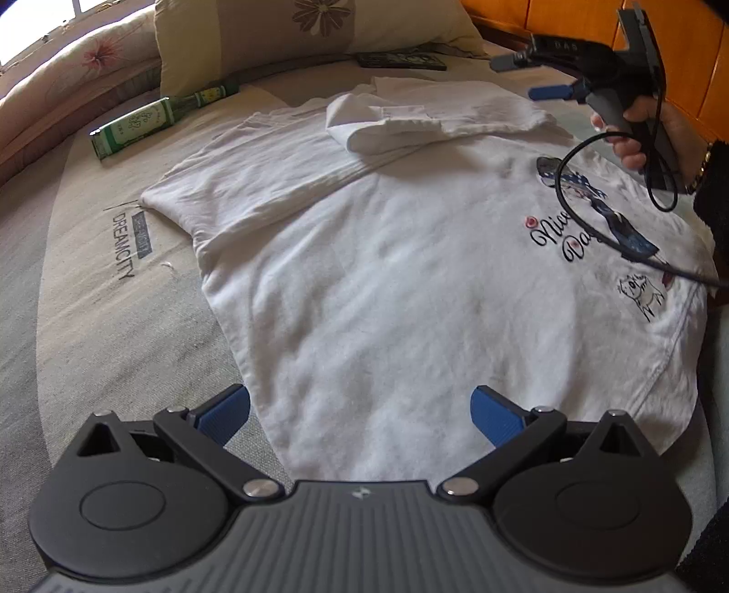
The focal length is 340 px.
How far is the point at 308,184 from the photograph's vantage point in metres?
0.26

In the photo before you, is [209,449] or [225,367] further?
[225,367]

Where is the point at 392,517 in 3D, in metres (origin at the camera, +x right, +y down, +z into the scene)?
(0.006, 0.038, 0.053)

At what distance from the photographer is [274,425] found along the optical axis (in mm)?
164

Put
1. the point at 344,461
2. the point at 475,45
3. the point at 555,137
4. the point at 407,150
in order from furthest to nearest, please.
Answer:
the point at 475,45 > the point at 555,137 > the point at 407,150 > the point at 344,461

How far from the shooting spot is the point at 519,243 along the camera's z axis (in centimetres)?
23.2

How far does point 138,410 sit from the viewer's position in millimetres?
164

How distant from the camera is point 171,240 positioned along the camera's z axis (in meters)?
0.25

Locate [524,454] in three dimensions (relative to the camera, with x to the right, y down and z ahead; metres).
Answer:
(0.040, 0.035, 0.070)

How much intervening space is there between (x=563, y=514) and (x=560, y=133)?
45.9cm

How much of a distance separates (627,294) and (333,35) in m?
0.58

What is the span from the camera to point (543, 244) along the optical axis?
0.23 metres

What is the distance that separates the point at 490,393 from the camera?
0.13 metres

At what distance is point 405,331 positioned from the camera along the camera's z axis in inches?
7.60

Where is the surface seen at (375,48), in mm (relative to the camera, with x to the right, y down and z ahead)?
(27, -490, 505)

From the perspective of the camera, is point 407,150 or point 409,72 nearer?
point 407,150

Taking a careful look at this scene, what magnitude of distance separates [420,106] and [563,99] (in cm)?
17.9

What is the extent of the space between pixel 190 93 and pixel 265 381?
504mm

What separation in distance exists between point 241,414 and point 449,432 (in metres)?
0.10

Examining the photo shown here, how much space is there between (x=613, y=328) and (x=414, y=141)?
0.24m

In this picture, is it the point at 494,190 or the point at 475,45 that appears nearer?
the point at 494,190

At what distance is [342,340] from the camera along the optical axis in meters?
0.19

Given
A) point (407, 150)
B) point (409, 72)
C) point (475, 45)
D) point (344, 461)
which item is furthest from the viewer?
point (475, 45)
